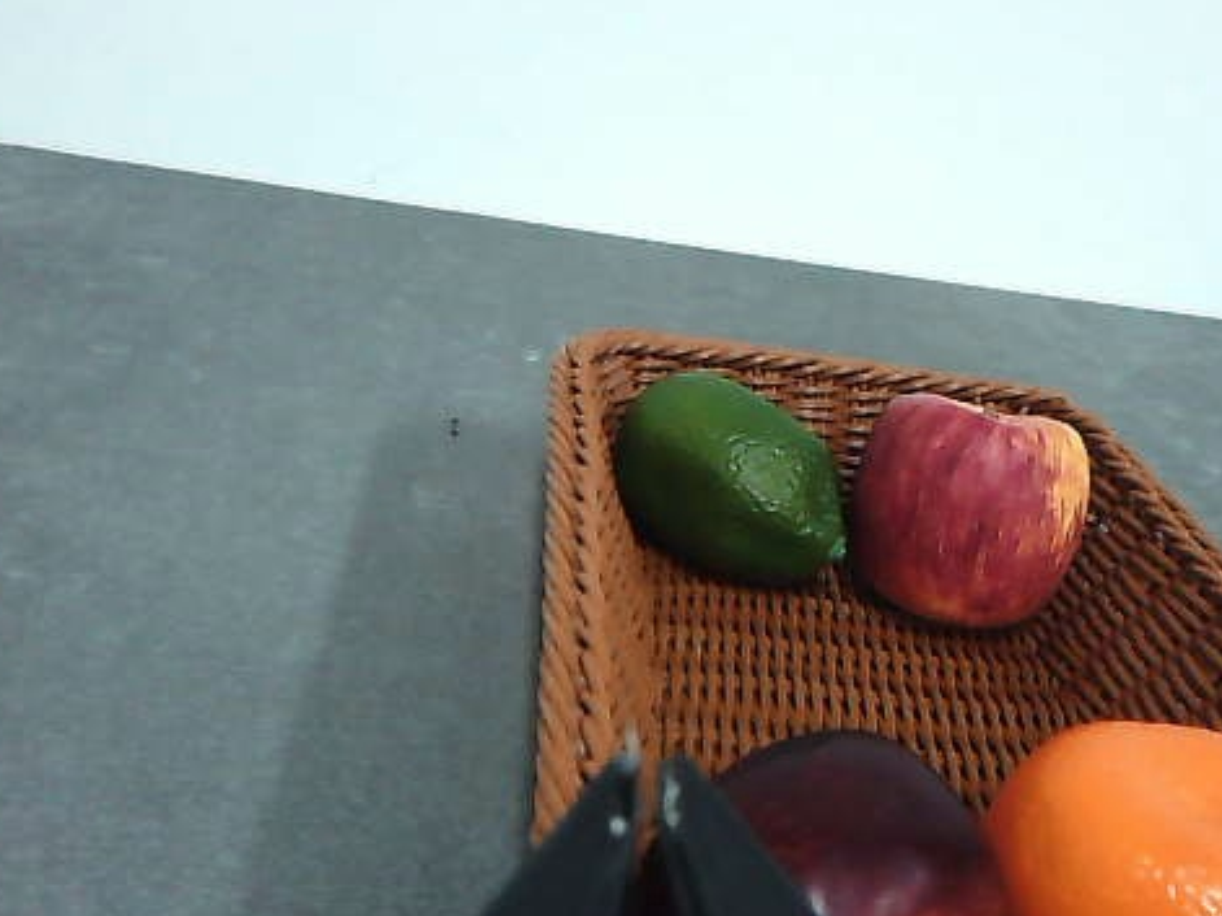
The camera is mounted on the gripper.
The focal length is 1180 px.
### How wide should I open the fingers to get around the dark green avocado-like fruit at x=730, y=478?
Best guess: 5.9 cm.

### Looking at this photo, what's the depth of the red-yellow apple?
Estimated at 34.3 cm.

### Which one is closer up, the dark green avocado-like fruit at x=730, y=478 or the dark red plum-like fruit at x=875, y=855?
The dark red plum-like fruit is nearer the lens.

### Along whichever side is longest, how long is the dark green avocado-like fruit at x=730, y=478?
8.3 cm or so.

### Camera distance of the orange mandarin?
About 21.5 cm.

